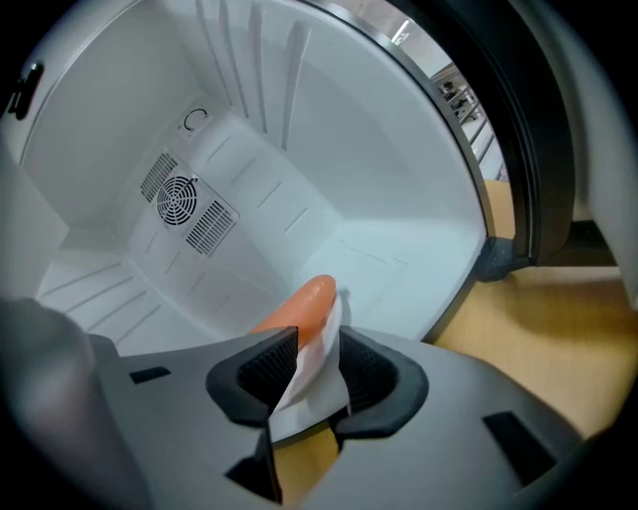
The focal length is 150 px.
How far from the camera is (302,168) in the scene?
8.21 inches

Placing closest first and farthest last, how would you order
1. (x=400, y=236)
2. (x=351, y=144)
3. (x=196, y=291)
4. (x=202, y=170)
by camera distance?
1. (x=351, y=144)
2. (x=400, y=236)
3. (x=202, y=170)
4. (x=196, y=291)

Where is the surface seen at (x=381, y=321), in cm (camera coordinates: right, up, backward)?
(4.5, -4.9, -9.7)

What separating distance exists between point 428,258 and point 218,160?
0.30 m

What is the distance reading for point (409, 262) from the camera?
109mm

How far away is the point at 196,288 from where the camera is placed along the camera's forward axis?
0.22m

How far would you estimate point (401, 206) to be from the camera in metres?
0.12

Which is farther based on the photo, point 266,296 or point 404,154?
point 266,296

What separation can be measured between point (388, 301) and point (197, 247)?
28.0 centimetres

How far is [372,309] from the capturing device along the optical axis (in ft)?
0.36

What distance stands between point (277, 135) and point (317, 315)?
0.22m

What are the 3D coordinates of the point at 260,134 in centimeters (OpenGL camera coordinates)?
(-9.0, 18.6, -19.3)

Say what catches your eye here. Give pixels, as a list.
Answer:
- plate [308, 369]

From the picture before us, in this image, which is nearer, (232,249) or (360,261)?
(360,261)

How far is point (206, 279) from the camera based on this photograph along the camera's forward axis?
226 mm

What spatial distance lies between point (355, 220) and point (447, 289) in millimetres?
164

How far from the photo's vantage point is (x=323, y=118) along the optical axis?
97mm

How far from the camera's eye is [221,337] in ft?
0.80
